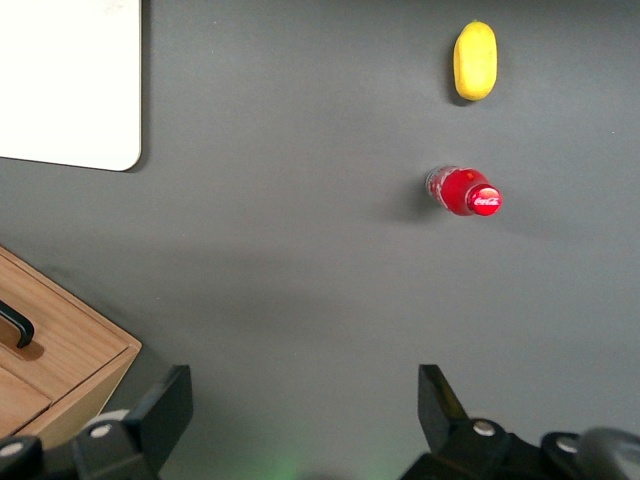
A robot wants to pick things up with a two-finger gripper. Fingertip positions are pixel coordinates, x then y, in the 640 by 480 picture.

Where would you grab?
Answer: [[443, 65], [499, 61]]

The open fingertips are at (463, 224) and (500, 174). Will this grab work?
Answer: Yes

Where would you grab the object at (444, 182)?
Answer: [[458, 221], [482, 165]]

